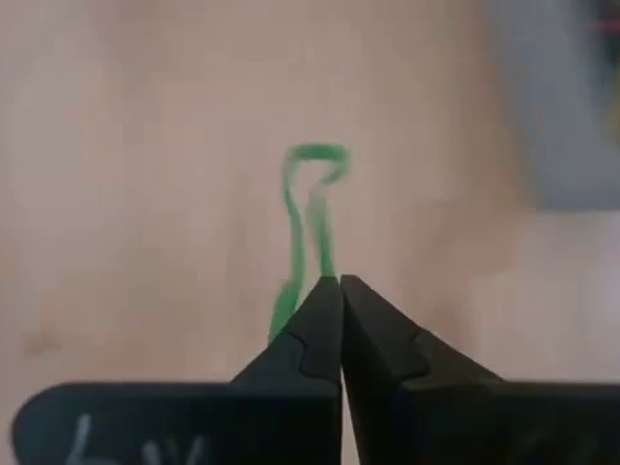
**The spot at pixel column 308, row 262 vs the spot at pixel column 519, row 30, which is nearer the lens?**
the spot at pixel column 308, row 262

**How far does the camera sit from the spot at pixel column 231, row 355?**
about 0.209 m

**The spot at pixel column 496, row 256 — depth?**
about 0.267 m

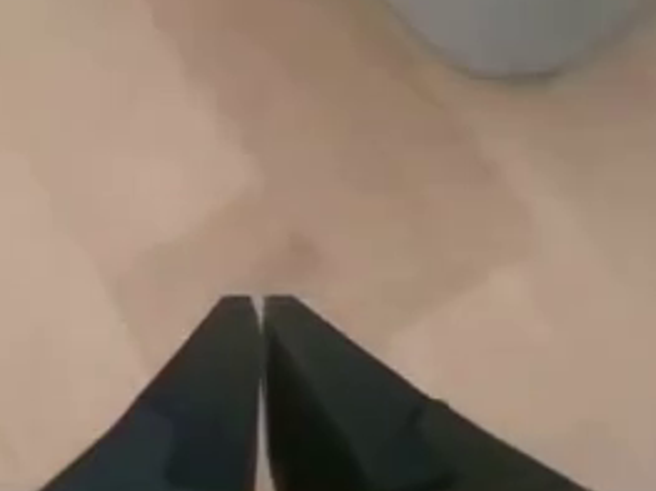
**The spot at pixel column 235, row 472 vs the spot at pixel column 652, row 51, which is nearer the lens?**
the spot at pixel column 235, row 472

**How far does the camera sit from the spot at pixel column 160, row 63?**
about 0.211 m

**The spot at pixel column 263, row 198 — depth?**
about 0.200 m

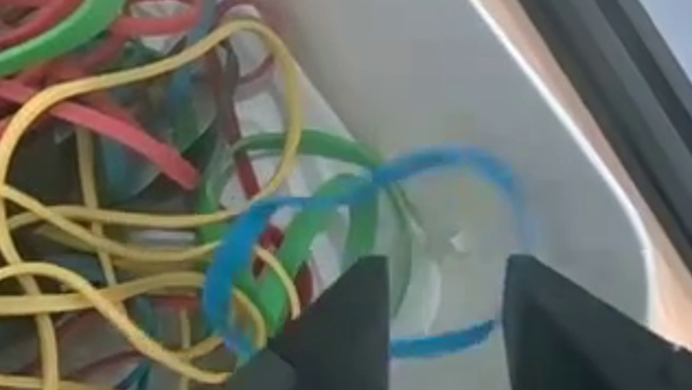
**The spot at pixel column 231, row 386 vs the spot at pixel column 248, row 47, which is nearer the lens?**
the spot at pixel column 231, row 386

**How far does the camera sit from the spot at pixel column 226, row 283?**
about 0.157 m

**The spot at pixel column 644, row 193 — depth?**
about 0.205 m

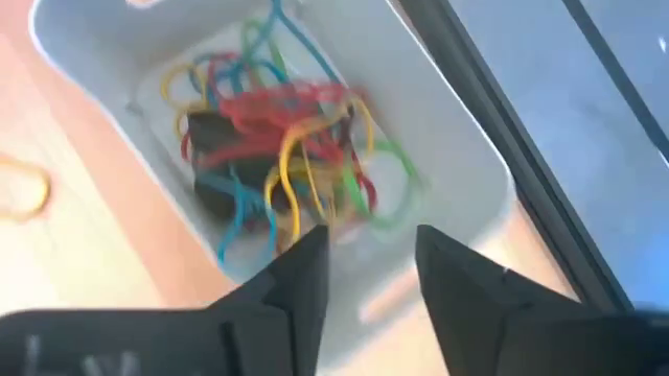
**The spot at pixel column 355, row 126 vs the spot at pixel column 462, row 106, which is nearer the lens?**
the spot at pixel column 462, row 106

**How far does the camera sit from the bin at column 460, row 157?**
about 0.176 m

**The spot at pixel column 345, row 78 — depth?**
about 0.232 m

